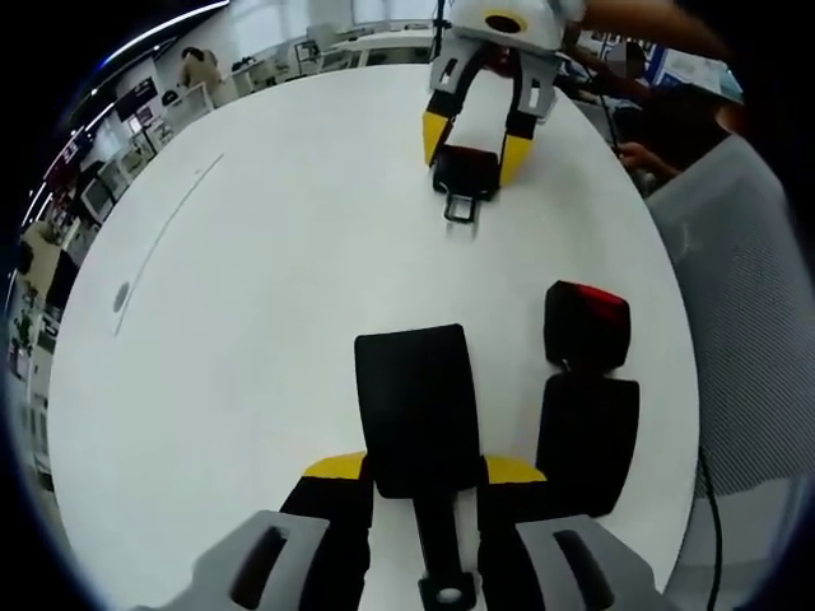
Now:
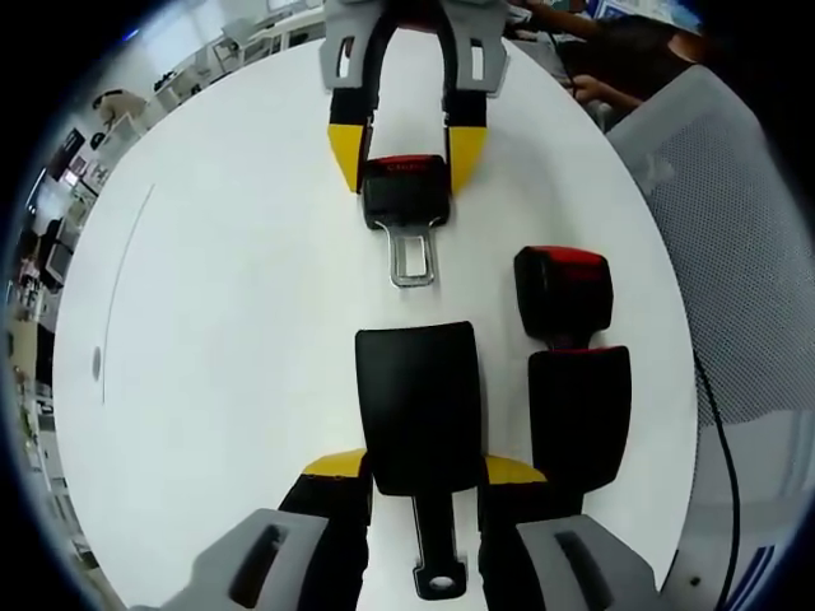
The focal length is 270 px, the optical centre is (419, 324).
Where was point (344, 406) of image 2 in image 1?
hidden
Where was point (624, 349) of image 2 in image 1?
[635, 384]
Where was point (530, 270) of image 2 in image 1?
[558, 301]
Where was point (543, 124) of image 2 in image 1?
[585, 179]
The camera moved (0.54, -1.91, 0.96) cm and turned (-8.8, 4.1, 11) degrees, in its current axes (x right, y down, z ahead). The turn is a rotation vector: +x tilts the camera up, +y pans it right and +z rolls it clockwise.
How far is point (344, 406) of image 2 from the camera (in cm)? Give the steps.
Same point in image 1: hidden, so can't triangulate
Estimated depth: about 13.5 cm
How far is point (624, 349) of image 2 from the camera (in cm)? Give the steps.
Same point in image 1: (635, 384)
Lens distortion: too large to triangulate
Estimated depth: about 10.5 cm
